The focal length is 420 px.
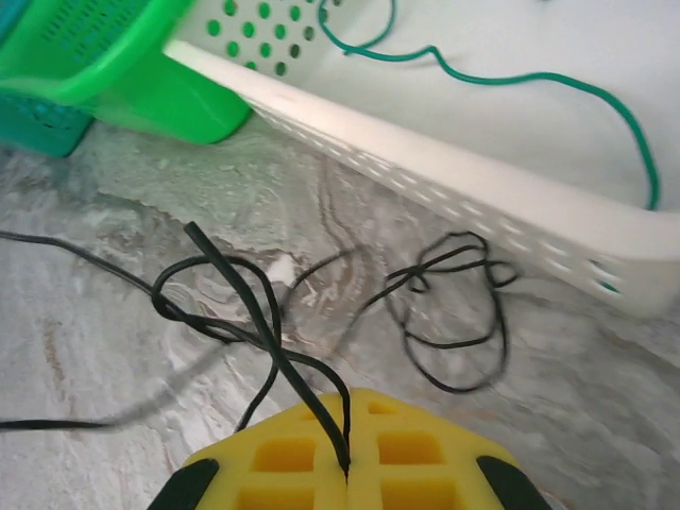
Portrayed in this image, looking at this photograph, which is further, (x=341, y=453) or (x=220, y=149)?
(x=220, y=149)

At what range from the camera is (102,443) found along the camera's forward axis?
23.6 centimetres

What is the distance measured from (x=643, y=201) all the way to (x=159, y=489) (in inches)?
9.65

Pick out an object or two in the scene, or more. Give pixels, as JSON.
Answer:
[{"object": "black cable", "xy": [255, 319]}]

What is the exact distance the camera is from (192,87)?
0.25m

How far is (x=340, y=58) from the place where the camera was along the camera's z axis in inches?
10.58

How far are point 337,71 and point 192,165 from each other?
128 mm

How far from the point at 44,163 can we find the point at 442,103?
1.545 ft

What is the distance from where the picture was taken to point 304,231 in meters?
0.23

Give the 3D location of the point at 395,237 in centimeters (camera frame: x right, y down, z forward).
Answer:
(2.6, -0.8, 19.6)

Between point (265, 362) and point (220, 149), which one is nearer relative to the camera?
point (265, 362)

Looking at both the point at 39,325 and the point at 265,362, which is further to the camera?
the point at 39,325

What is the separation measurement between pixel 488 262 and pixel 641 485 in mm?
85

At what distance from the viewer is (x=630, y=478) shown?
0.396ft

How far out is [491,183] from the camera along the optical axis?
90mm

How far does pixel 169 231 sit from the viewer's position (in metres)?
0.29

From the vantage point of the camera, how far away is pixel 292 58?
26.5 centimetres

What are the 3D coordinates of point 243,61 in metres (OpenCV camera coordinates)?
(-0.058, -0.116, 0.246)
